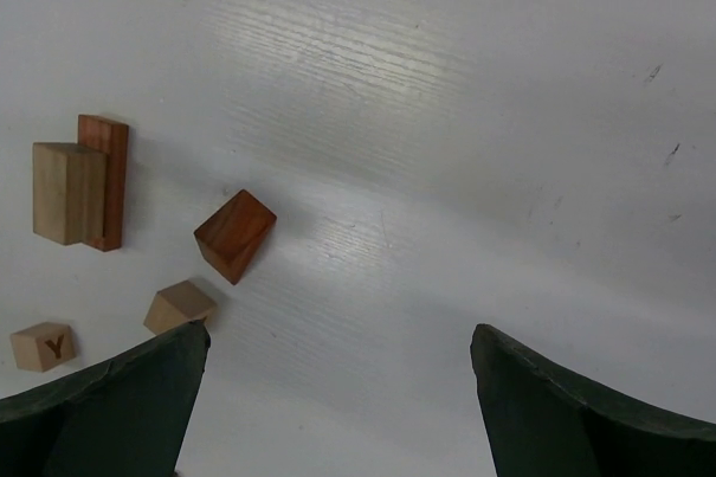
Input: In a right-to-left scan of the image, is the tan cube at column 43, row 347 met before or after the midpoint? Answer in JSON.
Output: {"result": "after"}
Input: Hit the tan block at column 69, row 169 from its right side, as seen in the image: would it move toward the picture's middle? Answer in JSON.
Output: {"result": "no"}
